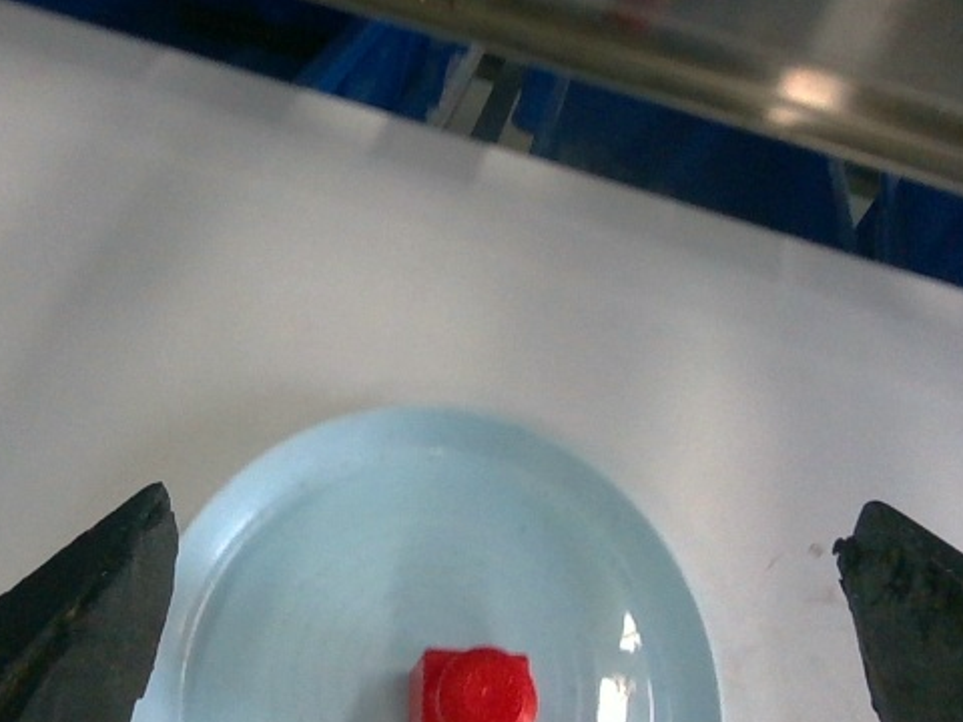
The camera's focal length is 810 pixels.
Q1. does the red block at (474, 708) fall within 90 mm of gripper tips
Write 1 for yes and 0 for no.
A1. 0

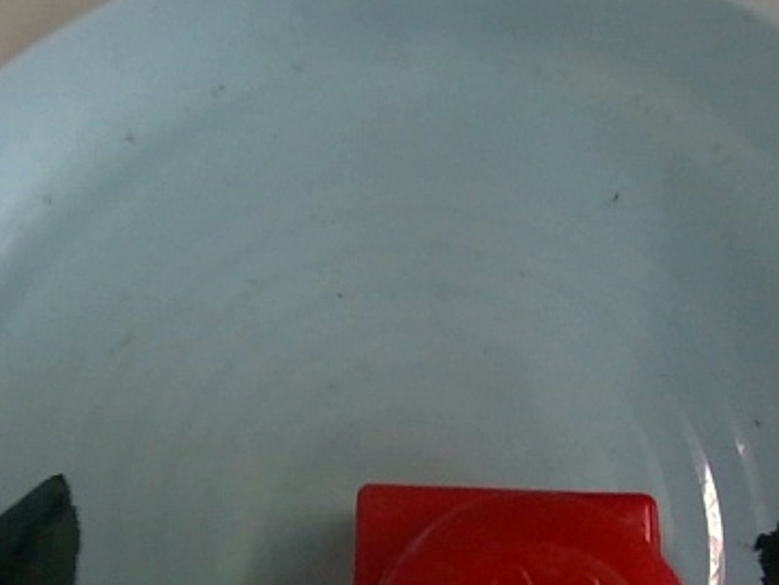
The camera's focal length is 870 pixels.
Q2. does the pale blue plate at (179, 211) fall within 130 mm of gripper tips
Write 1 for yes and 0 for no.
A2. 1

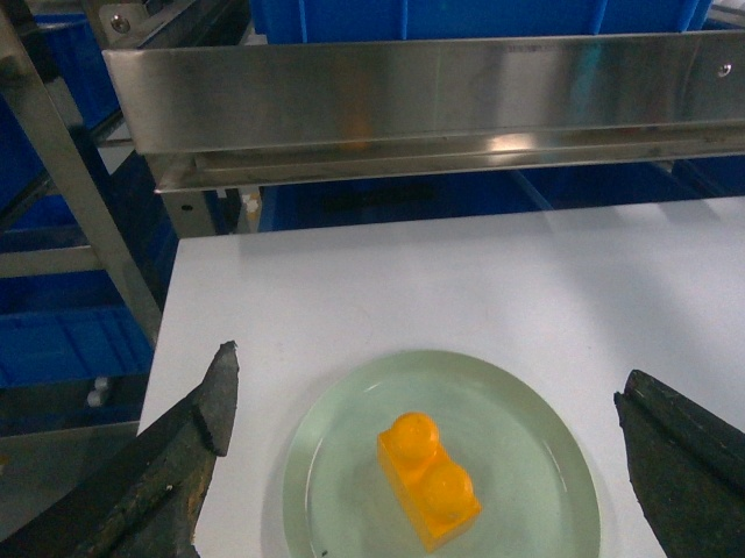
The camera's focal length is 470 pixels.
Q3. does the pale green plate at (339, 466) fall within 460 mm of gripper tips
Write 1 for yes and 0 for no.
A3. 1

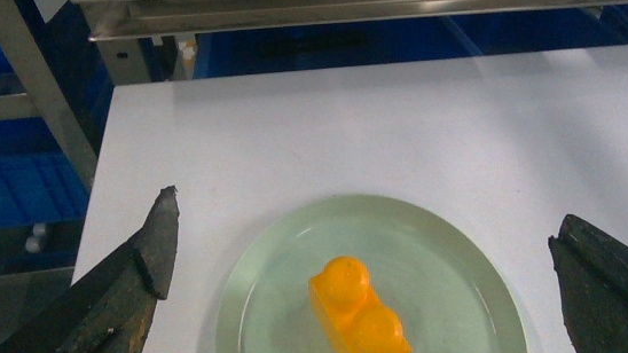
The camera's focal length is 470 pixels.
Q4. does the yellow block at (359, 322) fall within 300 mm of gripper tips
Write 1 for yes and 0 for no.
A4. 1

